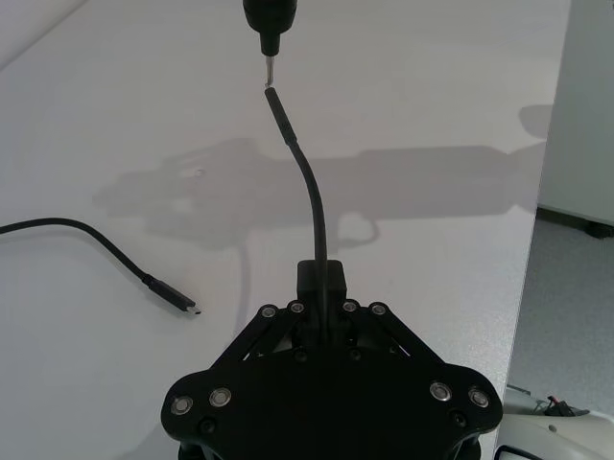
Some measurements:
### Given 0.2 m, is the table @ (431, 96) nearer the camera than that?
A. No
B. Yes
A. No

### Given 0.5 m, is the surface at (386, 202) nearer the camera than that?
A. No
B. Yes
B. Yes

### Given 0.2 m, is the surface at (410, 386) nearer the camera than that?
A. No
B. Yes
B. Yes

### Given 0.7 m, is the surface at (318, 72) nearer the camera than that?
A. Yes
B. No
A. Yes

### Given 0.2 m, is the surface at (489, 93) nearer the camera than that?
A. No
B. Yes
A. No

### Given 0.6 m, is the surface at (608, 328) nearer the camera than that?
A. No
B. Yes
A. No

